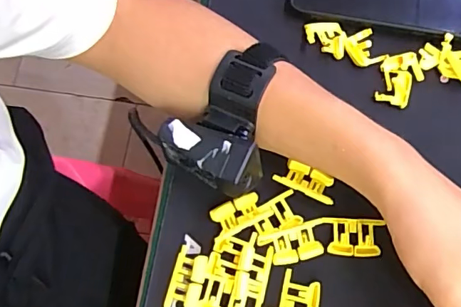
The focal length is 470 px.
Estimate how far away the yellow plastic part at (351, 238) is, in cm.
33.4
